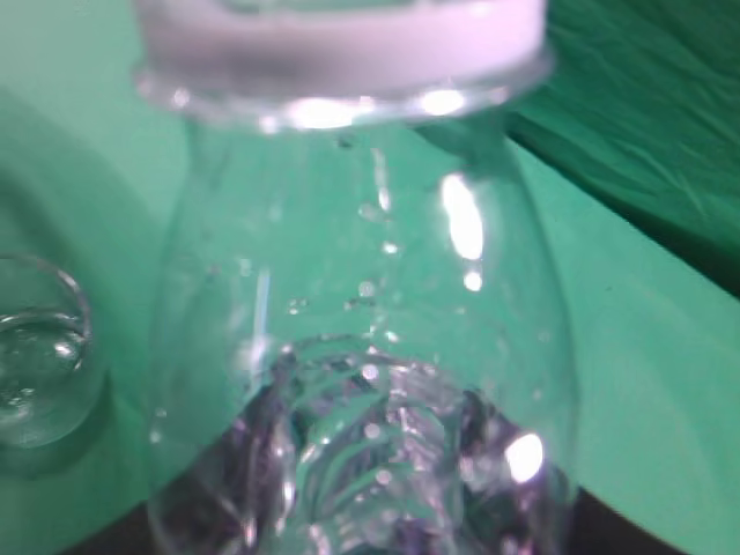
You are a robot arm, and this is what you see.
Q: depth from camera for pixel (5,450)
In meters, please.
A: 0.317 m
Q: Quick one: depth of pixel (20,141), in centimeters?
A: 40.9 cm
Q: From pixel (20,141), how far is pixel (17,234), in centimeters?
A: 7.7 cm
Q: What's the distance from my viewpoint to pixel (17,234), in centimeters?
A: 37.6 cm
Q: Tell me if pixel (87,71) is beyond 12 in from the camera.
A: yep
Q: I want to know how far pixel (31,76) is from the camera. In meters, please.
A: 0.435 m
